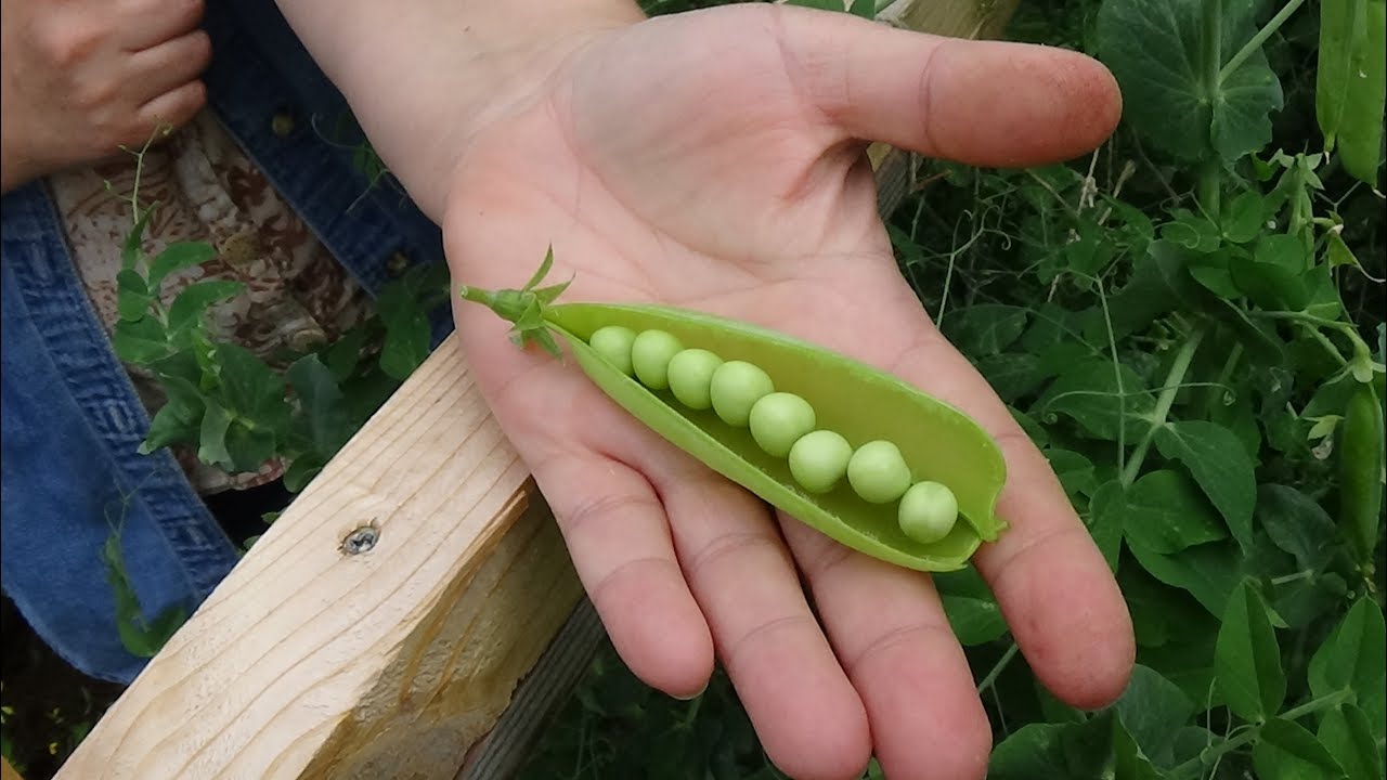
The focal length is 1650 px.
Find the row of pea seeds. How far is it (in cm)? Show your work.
Location: (780, 425)
Endpoints: (599, 327), (955, 519)
Apparent size = sqrt((955 - 599)^2 + (519 - 327)^2) = 404 px
Real size ≈ 7.6 cm
Distance from the camera = focal length * real size / apparent size = 1650 * 7.6 / 404 = 31.0 cm
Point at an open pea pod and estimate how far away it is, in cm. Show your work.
Location: (833, 410)
Endpoints: (464, 289), (1005, 527)
Apparent size = sqrt((1005 - 464)^2 + (527 - 289)^2) = 591 px
Real size ≈ 11.1 cm
Distance from the camera = focal length * real size / apparent size = 1650 * 11.1 / 591 = 31.0 cm
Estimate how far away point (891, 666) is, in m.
0.288
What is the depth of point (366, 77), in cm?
39.3
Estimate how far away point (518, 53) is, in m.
0.377
